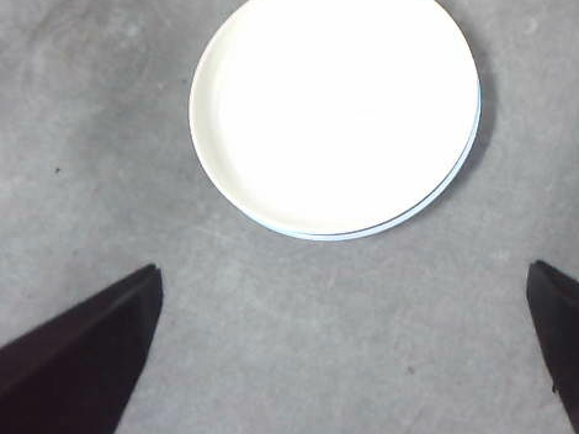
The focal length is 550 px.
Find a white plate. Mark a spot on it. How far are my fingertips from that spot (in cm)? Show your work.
Where the fingertips would meet: at (349, 281), depth ≈ 12.3 cm
White plate: at (335, 100), depth ≈ 41.8 cm
Forward = object depth - fingertip depth = 41.8 - 12.3 = 29.5 cm
Right of the fingertips ≈ -0.8 cm
Down from the fingertips ≈ -6.5 cm
Straight-line distance = sqrt(forward^2 + right^2 + down^2) = sqrt(29.5^2 + (-0.8)^2 + (-6.5)^2) = 30.2 cm
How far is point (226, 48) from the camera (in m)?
0.446
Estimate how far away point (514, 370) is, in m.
0.325
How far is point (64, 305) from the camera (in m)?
0.399
